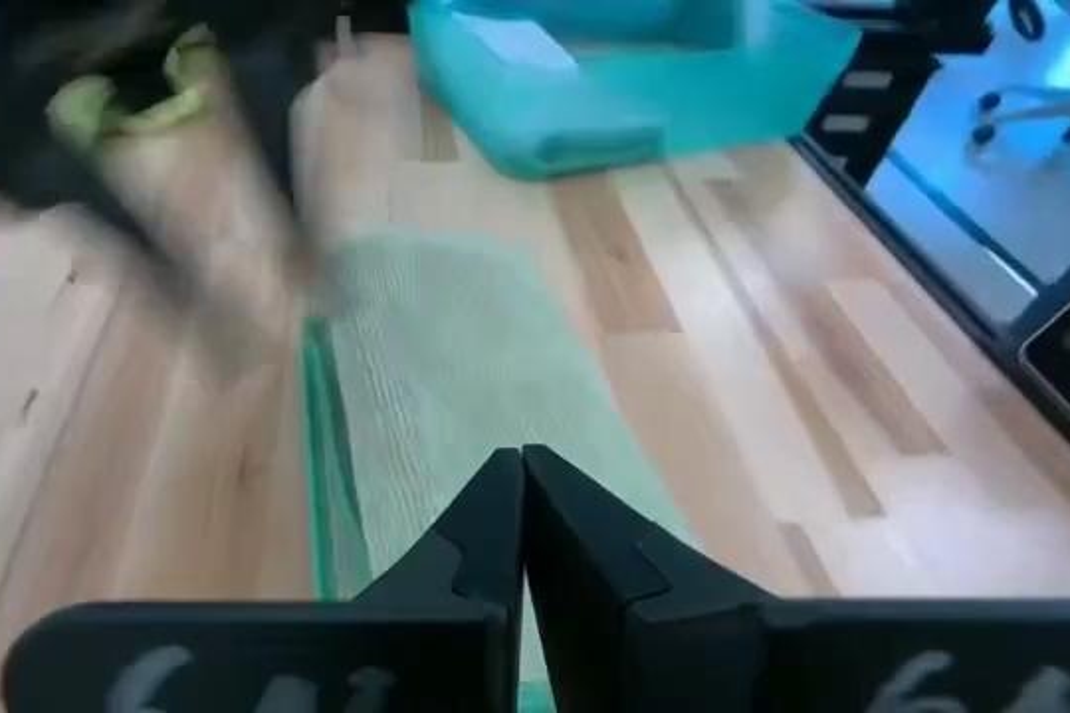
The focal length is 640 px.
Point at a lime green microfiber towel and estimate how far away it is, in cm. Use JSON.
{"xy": [448, 367], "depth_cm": 26.9}
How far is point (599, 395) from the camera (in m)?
0.26
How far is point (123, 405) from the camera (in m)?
0.24
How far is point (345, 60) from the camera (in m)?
0.49
